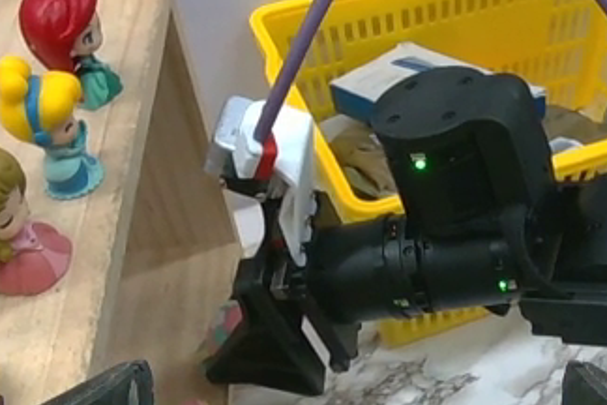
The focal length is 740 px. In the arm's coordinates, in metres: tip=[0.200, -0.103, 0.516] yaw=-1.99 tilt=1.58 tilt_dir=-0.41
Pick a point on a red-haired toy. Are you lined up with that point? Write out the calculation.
Red-haired toy: pixel (57, 14)
Spot straight below the gripper: below the image
Offset right in the image ≈ -0.134 m
Offset up in the image ≈ 0.204 m
Image right, in the arm's axes = (cos(yaw), sin(yaw)) = (cos(-1.99), sin(-1.99)) = (-0.407, -0.913)
Image up, in the arm's axes = (-sin(yaw), cos(yaw)) = (0.913, -0.407)
Move = offset right × image right + offset up × image up = -0.134 × (-0.407, -0.913) + 0.204 × (0.913, -0.407) = (0.241, 0.039) m
Target = tip + move = (0.200, -0.103) + (0.241, 0.039) = (0.441, -0.064) m
Distance to move = √(0.241² + 0.039²) = 0.244 m
Lined up (within 0.02 m)? 0.244 ≥ 0.02, so no
